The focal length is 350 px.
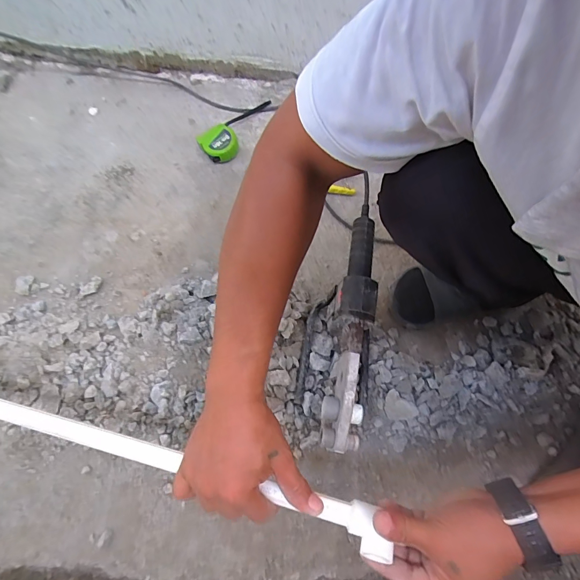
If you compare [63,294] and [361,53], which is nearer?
[361,53]

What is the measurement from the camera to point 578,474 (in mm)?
313

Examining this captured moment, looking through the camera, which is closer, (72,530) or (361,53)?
(361,53)

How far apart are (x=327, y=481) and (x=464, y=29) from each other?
1.739 feet

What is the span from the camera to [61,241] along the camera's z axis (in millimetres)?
635

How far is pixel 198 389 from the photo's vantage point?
0.530 meters

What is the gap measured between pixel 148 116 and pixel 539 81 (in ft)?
2.400

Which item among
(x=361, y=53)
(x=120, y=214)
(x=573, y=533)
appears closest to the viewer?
(x=361, y=53)

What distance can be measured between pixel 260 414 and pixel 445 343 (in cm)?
39.1

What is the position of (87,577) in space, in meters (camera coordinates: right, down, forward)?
(-0.293, 0.416, 0.511)

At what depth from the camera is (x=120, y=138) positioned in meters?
0.708

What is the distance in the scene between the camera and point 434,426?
534mm

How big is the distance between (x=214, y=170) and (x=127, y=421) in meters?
0.473

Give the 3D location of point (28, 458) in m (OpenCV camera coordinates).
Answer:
(-0.378, 0.242, 0.510)

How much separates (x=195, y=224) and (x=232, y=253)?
14.59 inches

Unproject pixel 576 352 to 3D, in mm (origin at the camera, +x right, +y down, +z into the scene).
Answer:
(447, 98, 552)

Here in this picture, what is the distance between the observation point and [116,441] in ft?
1.240

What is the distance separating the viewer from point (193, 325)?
21.22 inches

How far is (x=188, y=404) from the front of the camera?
0.521 meters

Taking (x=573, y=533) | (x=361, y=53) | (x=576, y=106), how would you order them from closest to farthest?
(x=576, y=106)
(x=361, y=53)
(x=573, y=533)

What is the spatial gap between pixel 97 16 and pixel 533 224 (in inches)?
33.08

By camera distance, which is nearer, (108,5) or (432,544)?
(432,544)

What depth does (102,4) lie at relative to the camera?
654 mm
